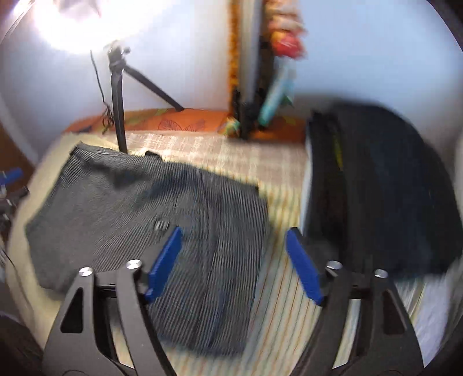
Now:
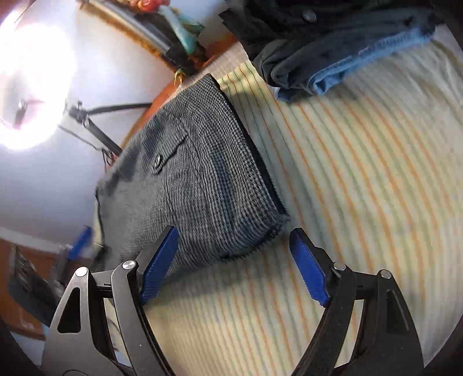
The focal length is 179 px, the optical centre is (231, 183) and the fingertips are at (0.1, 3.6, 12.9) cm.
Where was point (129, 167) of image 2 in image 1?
[124, 178]
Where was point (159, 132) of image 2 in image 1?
[177, 185]
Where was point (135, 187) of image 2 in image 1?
[117, 204]
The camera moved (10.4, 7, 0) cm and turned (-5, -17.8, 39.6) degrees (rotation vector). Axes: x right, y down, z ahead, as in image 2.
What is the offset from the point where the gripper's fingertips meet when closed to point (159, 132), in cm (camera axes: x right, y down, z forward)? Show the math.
Same point in image 1: (177, 185)
Lens distortion: too large to triangulate
Depth by eye: about 20.9 cm
Right of the camera: about -9.3 cm
Down from the camera: about -6.6 cm
Offset = (right, down, depth) - fingertips = (-9.3, -6.6, 20.9) - (0.1, 3.6, 12.9) = (-9.4, -10.2, 8.0) cm
Between the fingers? no
